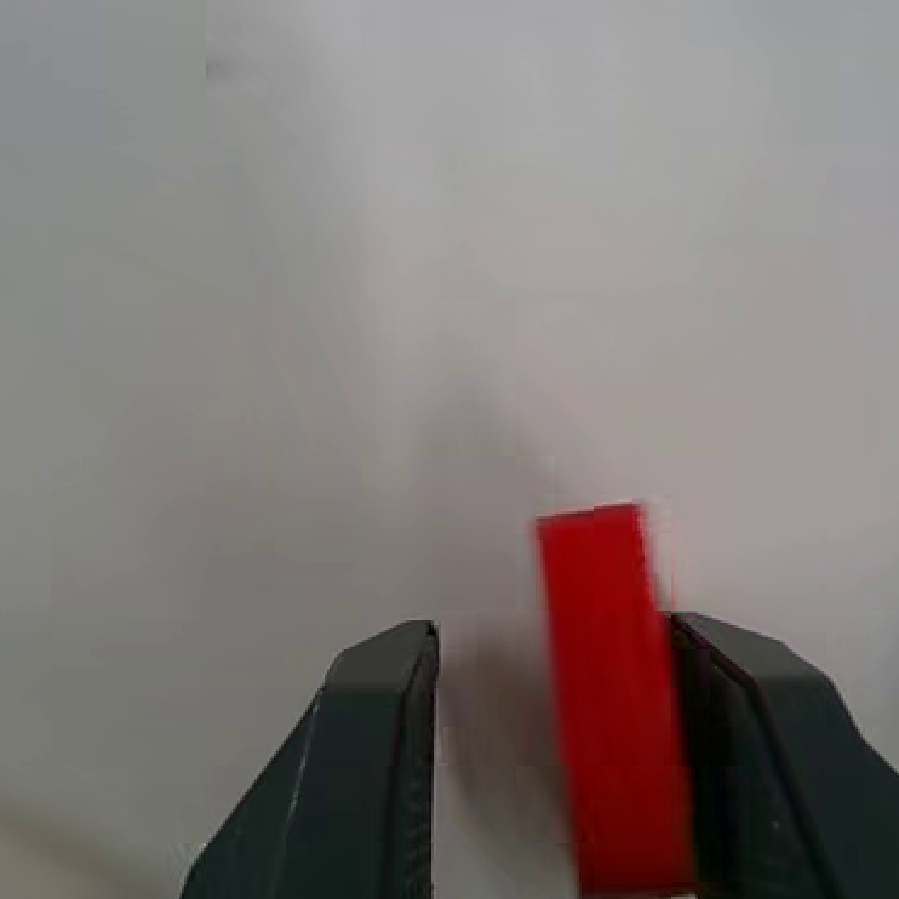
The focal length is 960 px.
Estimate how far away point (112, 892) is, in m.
0.101
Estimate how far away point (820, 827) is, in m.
0.064
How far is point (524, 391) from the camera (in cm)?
12.2
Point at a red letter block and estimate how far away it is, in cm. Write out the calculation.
Position in the image: (614, 696)
Edge pixels: (590, 509), (640, 898)
Apparent size = √((640 - 590)² + (898 - 509)²) = 392 px
Physical size ≈ 3.5 cm
Depth = focal length × physical size / apparent size = 960 × 3.5 / 392 = 8.6 cm
